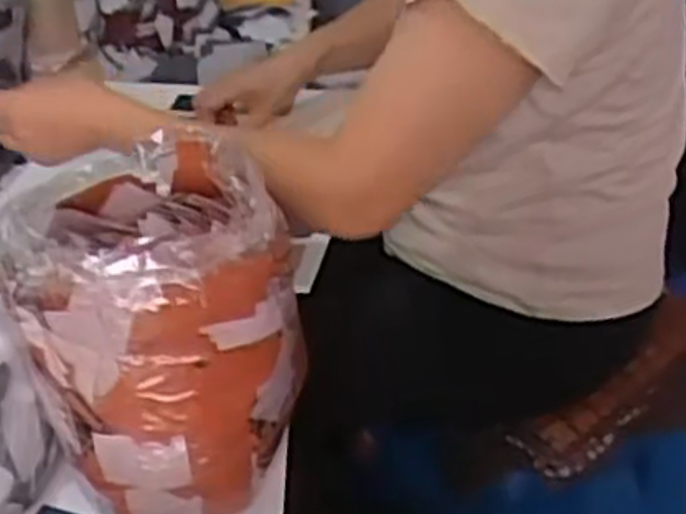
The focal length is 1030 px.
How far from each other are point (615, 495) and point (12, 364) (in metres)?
0.783

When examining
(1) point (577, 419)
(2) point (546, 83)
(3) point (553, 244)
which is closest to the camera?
(2) point (546, 83)

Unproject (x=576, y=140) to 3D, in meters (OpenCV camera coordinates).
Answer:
(0.203, -0.101, 0.914)

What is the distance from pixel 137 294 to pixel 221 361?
3.06 inches

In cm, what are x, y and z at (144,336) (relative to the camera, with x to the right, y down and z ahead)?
(-12.9, 5.2, 66.2)

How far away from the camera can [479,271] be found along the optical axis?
0.987 metres

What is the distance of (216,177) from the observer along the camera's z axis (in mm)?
735

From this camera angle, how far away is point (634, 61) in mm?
866

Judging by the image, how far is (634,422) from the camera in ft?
3.479

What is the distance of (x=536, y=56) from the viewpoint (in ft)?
2.696

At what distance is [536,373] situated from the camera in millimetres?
1192

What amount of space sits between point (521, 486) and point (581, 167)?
0.443 metres

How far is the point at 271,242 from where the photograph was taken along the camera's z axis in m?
0.687

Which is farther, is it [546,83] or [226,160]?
[546,83]

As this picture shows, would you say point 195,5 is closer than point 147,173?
No

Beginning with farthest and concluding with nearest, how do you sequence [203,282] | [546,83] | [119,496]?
[546,83], [119,496], [203,282]

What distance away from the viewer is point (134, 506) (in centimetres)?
72.8

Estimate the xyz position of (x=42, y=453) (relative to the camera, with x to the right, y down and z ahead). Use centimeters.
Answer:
(-22.5, 14.8, 75.9)

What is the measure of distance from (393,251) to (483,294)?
110 millimetres

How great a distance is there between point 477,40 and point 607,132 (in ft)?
0.582

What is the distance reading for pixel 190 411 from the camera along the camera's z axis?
692 millimetres

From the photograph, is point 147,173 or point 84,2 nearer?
point 147,173

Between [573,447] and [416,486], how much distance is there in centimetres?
23.0
